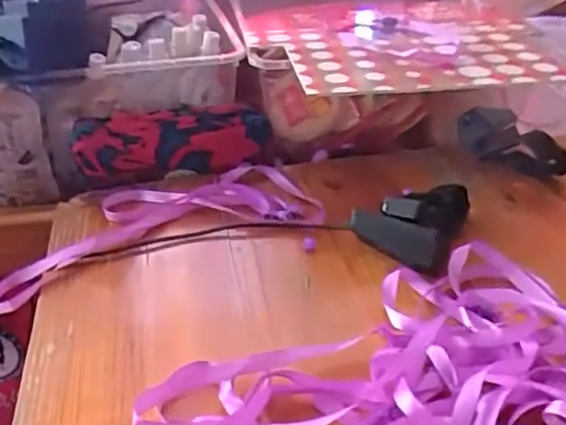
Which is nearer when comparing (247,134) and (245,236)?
(245,236)

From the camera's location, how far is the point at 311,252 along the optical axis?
0.467m

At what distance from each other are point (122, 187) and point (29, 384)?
229 mm

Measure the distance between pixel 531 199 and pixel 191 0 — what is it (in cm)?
50.0

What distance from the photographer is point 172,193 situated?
53.1 cm

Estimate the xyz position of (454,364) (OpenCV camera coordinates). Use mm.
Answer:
(98, 87, 348)

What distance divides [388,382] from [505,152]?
0.324 metres

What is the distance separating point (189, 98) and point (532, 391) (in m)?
0.422

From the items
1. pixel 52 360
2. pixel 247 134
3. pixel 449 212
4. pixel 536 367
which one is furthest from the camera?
pixel 247 134

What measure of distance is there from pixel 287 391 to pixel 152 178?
0.966 feet

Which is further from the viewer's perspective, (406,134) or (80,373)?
(406,134)

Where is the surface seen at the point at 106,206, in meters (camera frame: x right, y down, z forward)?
(-0.154, -0.005, 0.530)

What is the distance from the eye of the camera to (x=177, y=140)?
55.6cm

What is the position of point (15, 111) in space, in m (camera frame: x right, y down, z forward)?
(-0.252, -0.095, 0.573)

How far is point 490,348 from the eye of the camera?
355 mm

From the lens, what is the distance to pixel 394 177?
569 mm

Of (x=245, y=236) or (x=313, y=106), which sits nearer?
(x=245, y=236)

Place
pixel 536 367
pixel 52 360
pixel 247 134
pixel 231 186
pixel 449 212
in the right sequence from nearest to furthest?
pixel 536 367
pixel 52 360
pixel 449 212
pixel 231 186
pixel 247 134

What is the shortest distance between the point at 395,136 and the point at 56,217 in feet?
1.147

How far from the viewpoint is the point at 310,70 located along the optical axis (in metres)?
0.521

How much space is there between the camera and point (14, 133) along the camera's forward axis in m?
0.581

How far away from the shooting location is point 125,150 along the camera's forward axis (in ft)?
1.798

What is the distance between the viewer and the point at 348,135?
24.80 inches
